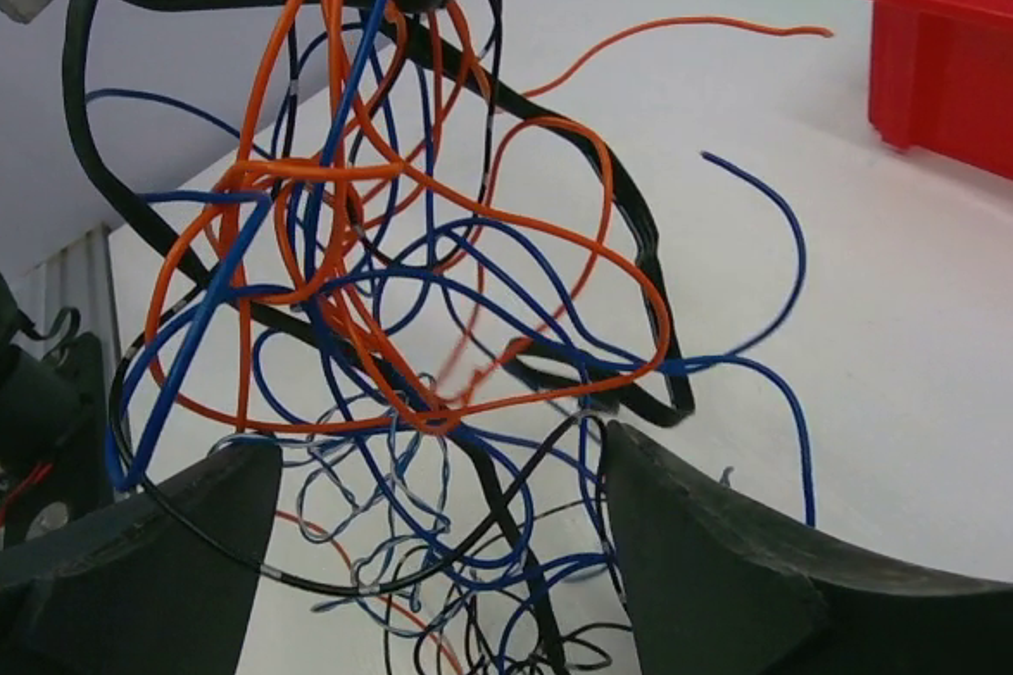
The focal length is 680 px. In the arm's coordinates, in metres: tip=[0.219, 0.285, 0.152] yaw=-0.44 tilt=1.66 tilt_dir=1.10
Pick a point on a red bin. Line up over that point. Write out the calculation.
Red bin: at (941, 111)
Spot straight below the gripper: (594, 664)
Offset right in the image ~ 0.196 m
Offset up in the image ~ 0.196 m
Image right, in the arm's axes = (cos(yaw), sin(yaw)) = (cos(-0.44), sin(-0.44)) = (0.905, -0.426)
Image up, in the arm's axes = (-sin(yaw), cos(yaw)) = (0.426, 0.905)
Move = offset right * image right + offset up * image up = 0.196 * (0.905, -0.426) + 0.196 * (0.426, 0.905) = (0.261, 0.094) m
Target = tip + move = (0.219, 0.285) + (0.261, 0.094) = (0.480, 0.379) m
Distance to move = sqrt(0.261**2 + 0.094**2) = 0.277 m
Lined up to begin with (within 0.02 m)? 0.277 >= 0.02, so no
